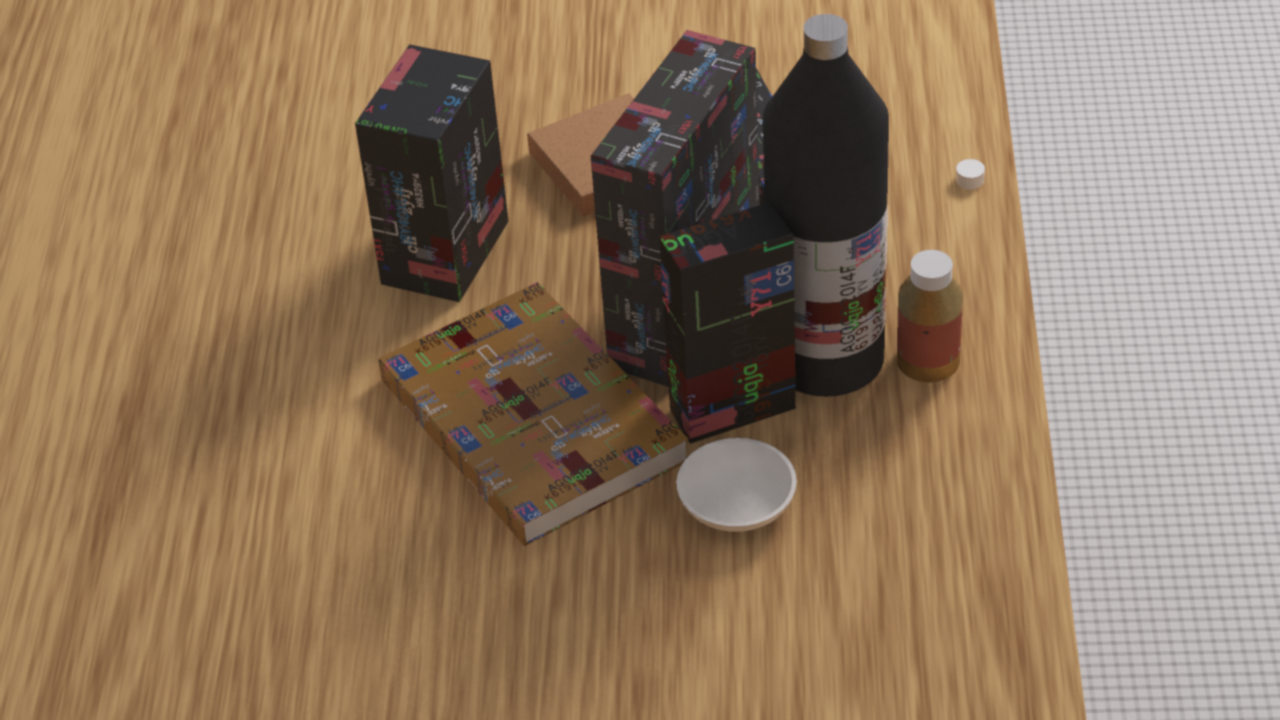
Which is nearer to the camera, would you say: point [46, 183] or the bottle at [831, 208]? Of point [46, 183] and the bottle at [831, 208], the one in front from the camera's view is the bottle at [831, 208].
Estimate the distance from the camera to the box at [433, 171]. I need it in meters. The box at [433, 171] has a depth from the camera of 2.00 meters.
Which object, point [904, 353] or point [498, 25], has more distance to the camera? Of the pair point [904, 353] and point [498, 25], the one farther out is point [498, 25].
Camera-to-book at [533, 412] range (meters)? In camera coordinates, the book at [533, 412] has a depth of 1.97 meters.
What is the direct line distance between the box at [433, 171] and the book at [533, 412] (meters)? The 3D distance between the box at [433, 171] and the book at [533, 412] comes to 0.20 meters.
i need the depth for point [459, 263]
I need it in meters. By my estimate, point [459, 263] is 2.07 meters from the camera.
